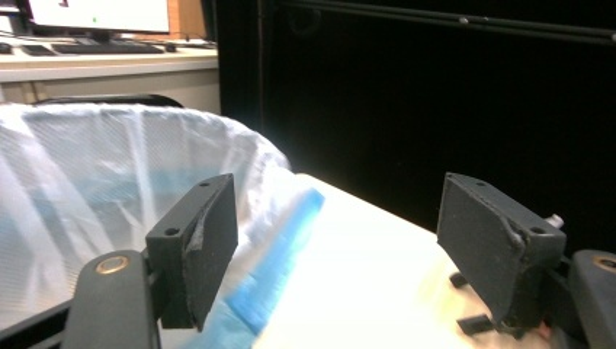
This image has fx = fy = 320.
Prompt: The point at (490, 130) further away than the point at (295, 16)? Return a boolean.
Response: False

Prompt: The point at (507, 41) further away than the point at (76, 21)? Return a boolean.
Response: False

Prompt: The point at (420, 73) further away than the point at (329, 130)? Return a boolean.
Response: False

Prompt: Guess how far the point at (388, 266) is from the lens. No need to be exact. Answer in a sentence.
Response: The point at (388, 266) sits 0.5 meters from the camera.

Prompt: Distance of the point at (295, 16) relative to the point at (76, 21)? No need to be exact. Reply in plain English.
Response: Straight-line distance, the point at (76, 21) to the point at (295, 16): 1.0 meters.

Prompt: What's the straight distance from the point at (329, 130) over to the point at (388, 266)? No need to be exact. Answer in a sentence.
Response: The real-world distance between the point at (329, 130) and the point at (388, 266) is approximately 1.2 meters.

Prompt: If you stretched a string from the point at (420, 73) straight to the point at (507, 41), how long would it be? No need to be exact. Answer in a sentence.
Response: The actual distance between the point at (420, 73) and the point at (507, 41) is close to 0.3 meters.

